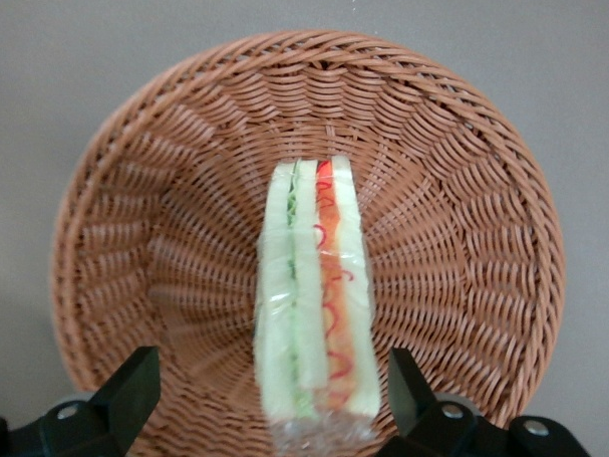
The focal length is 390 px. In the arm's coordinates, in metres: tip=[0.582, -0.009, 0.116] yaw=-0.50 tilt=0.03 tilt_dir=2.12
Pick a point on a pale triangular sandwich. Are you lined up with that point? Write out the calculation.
Pale triangular sandwich: at (313, 295)
Where the gripper would land: (276, 353)
Offset right in the picture ~ 0.015 m
Offset up in the picture ~ 0.021 m
Picture right, in the arm's axes = (cos(yaw), sin(yaw)) = (cos(-0.50), sin(-0.50)) = (0.878, -0.479)
Picture up, in the arm's axes = (-sin(yaw), cos(yaw)) = (0.479, 0.878)
Move = offset right * picture right + offset up * picture up = 0.015 * (0.878, -0.479) + 0.021 * (0.479, 0.878) = (0.023, 0.011) m
New position = tip + move = (0.582, -0.009) + (0.023, 0.011) = (0.605, 0.002) m
Distance to move = sqrt(0.023**2 + 0.011**2) = 0.025 m
Lined up (within 0.02 m)? 0.025 >= 0.02, so no
